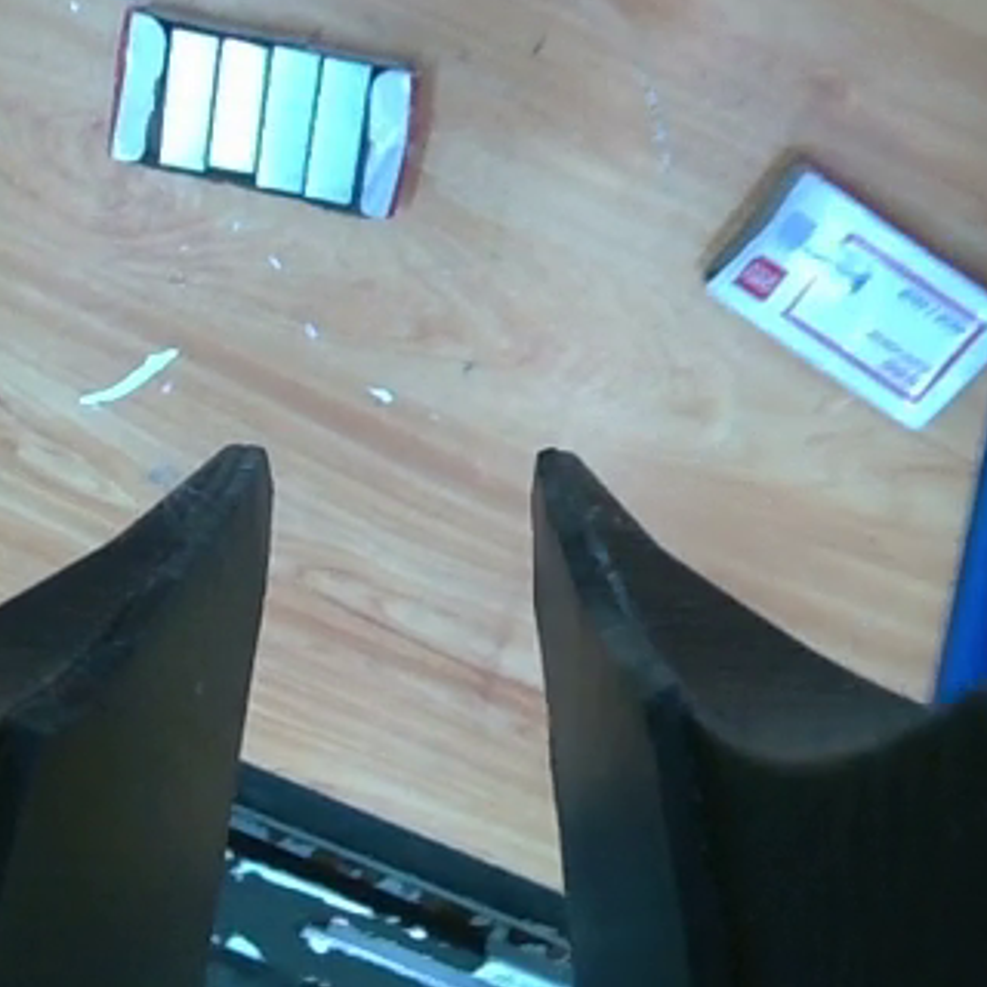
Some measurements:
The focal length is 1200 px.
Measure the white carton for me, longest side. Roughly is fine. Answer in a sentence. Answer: It comes to about 3 inches.
